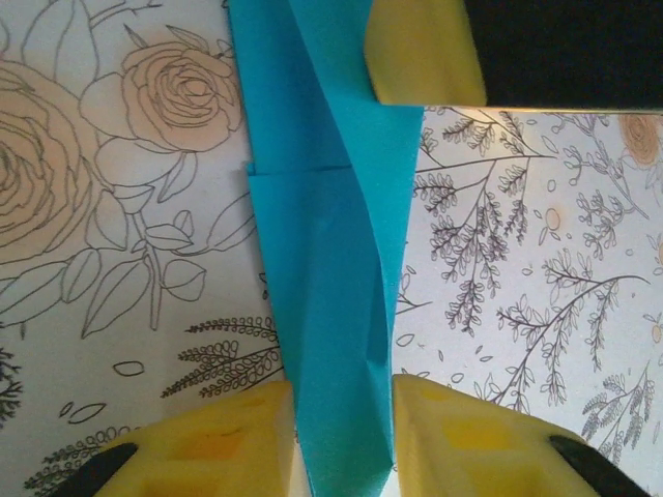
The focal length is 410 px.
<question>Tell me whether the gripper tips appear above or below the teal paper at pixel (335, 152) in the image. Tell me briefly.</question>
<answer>In the image, the gripper tips are below the teal paper at pixel (335, 152).</answer>
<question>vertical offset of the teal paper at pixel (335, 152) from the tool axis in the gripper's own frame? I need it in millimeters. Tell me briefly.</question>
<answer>The gripper should go 50 millimeters up.</answer>
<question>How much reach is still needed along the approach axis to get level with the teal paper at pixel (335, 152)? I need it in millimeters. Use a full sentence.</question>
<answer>The axial distance from the jaws to the teal paper at pixel (335, 152) is 28 millimeters.</answer>
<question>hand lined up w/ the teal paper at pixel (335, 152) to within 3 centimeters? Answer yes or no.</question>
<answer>No.</answer>
